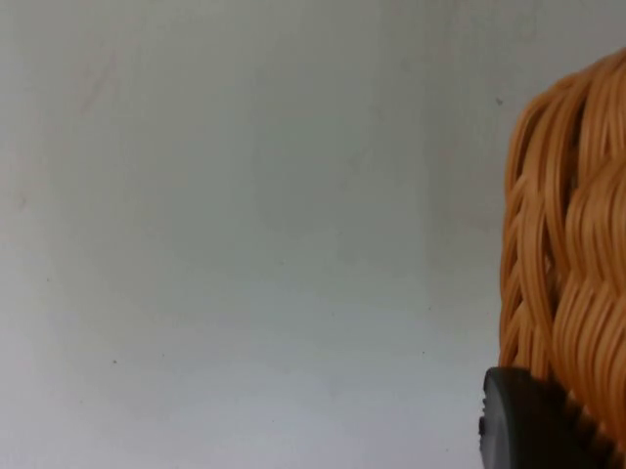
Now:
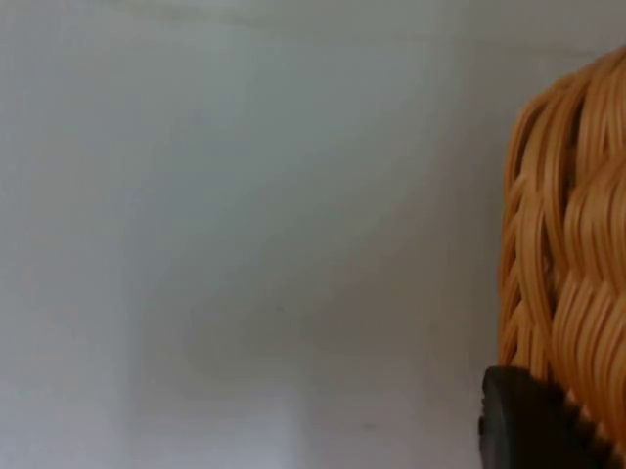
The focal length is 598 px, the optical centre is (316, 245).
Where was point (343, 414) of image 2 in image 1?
out of view
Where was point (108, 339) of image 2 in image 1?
out of view
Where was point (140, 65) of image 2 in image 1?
out of view
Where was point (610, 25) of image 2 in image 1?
out of view
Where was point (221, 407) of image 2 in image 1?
out of view
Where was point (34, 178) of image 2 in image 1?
out of view
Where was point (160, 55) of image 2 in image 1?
out of view
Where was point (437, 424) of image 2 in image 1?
out of view
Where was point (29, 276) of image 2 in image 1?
out of view
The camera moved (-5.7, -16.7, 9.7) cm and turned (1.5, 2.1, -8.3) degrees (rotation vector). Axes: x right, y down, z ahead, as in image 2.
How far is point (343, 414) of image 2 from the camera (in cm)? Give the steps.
In image 1: out of view, so can't triangulate
Depth ≈ 14.2 cm
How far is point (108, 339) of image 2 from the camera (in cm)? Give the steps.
In image 1: out of view, so can't triangulate
Depth ≈ 11.9 cm
